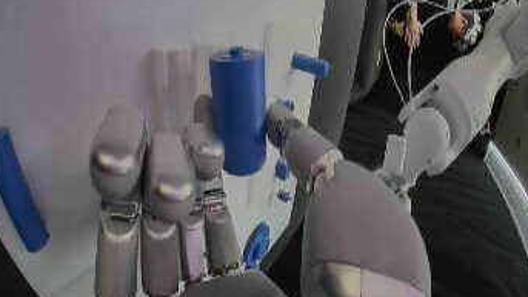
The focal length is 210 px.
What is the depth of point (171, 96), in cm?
13.4
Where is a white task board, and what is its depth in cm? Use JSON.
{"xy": [126, 3], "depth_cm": 9.2}
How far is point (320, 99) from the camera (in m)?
0.393
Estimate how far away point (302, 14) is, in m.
0.237
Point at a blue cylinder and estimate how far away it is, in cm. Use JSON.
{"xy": [237, 76], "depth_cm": 10.8}
